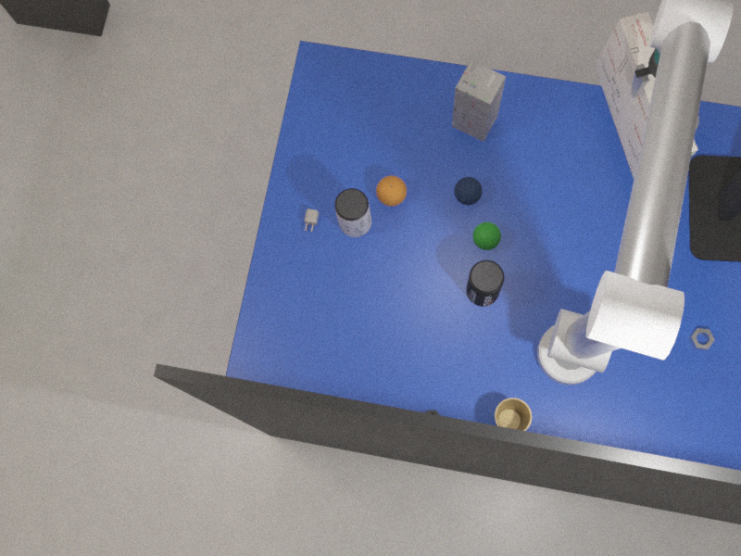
Operator: In this picture, how far from the camera is the cup at (513, 414)? Report lengths in cm. Format: JSON
Robot: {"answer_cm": 184}
Operator: Is the box at (477, 100) less than 400 centimetres out from the lens? Format: JSON
Robot: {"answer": true}
Operator: In this picture, how far from the camera is pixel (681, 121)? Report lengths in cm. Format: JSON
Robot: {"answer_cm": 135}
Operator: For this image, is the camera closer to pixel (580, 331) or not, when compared with the ball at (468, 191)? Format: JSON
Robot: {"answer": true}
Operator: what is distance of pixel (703, 56) to the camera
Report lengths in cm. Format: JSON
Robot: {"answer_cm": 142}
Operator: Find the depth of pixel (488, 271). Report lengths in cm. Format: JSON
Robot: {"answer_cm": 179}
Operator: Of pixel (596, 261) and pixel (192, 359), which has the smaller depth? Format: JSON
Robot: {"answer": "pixel (596, 261)"}
Operator: Find the depth of pixel (208, 25). Report lengths in cm. Format: JSON
Robot: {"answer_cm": 293}
